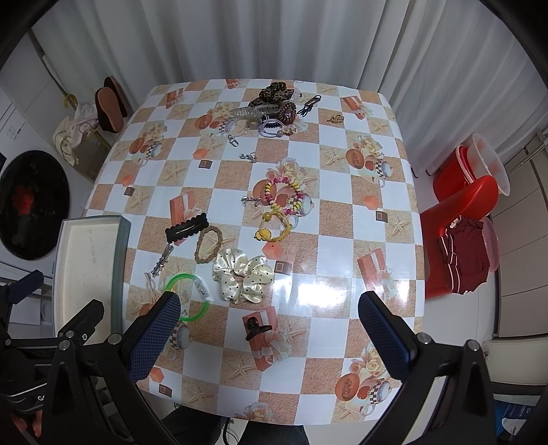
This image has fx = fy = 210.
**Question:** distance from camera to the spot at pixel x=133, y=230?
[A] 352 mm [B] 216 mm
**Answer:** A

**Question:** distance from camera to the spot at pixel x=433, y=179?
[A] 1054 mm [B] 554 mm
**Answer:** A

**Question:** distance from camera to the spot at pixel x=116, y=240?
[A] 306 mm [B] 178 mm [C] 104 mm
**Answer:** A

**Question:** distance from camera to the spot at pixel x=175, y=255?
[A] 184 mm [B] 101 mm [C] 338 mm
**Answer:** C

